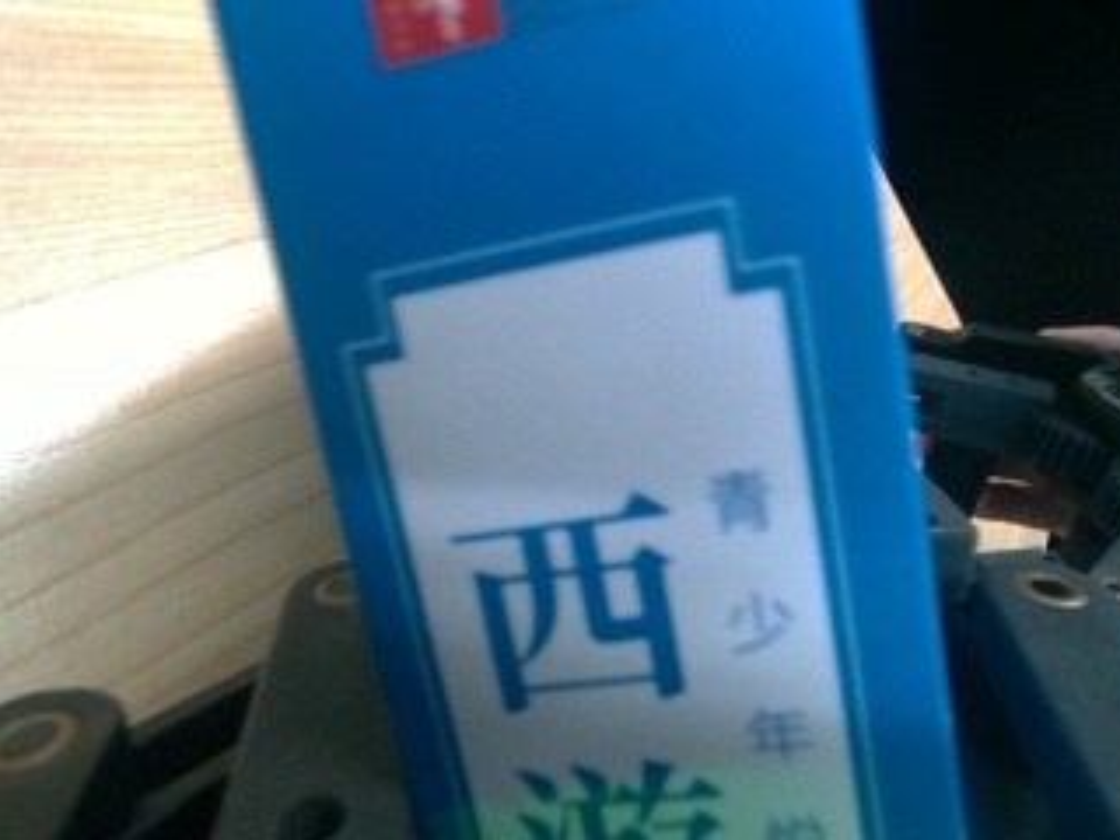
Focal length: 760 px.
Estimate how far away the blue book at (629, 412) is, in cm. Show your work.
Real size ≈ 3.9 cm
Edge pixels: (327, 454), (900, 376)
Size in pixels = √((900 - 327)² + (454 - 376)²) = 578 px
Depth = focal length × real size / size in pixels = 760 × 3.9 / 578 = 5.1 cm
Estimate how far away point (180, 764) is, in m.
0.073
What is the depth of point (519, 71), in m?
0.046
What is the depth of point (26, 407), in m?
0.111
